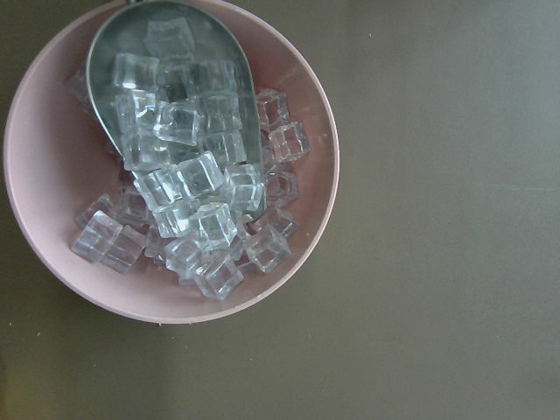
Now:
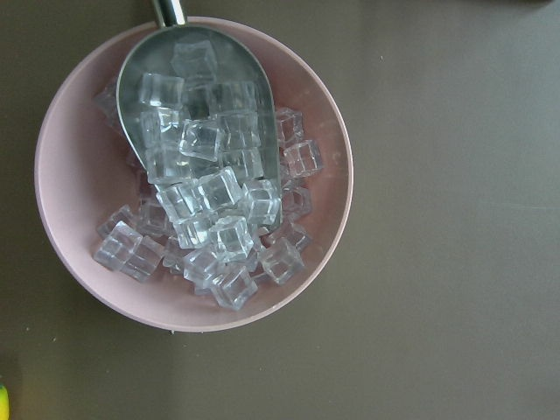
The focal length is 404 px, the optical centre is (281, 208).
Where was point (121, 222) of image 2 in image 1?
[99, 212]
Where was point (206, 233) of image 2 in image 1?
[187, 221]
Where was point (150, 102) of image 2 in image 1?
[124, 85]
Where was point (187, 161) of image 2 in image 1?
[166, 146]
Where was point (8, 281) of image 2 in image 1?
out of view
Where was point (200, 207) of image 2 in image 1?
[180, 194]
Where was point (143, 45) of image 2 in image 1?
[112, 23]
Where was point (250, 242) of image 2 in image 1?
[234, 230]
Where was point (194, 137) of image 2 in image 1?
[171, 121]
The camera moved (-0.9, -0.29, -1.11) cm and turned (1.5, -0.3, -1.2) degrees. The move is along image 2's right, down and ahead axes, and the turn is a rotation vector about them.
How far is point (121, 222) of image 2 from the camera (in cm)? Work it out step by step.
Same point in image 1: (99, 212)
Lens distortion: small
Without the rotation = (99, 212) rotated by (-1.5, 0.3, 1.2) degrees = (101, 219)
Shift in x = 101 - 121 = -20 px
Pixels from centre = 101 - 281 = -180 px
Depth = (focal length * move right - pixels from centre * move ahead) / shift = (404 * (-0.9) - (-180) * (-1.11)) / (-20) = (-363.6 - 199.8) / (-20) = -563.4 / (-20) = 28.2 cm
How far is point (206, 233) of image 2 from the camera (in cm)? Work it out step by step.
Same point in image 1: (187, 221)
Lens distortion: small
Without the rotation = (187, 221) rotated by (-1.5, 0.3, 1.2) degrees = (189, 230)
Shift in x = 189 - 206 = -17 px
Pixels from centre = 189 - 281 = -92 px
Depth = (focal length * move right - pixels from centre * move ahead) / shift = (404 * (-0.9) - (-92) * (-1.11)) / (-17) = (-363.6 - 102.12) / (-17) = -465.72 / (-17) = 27.4 cm
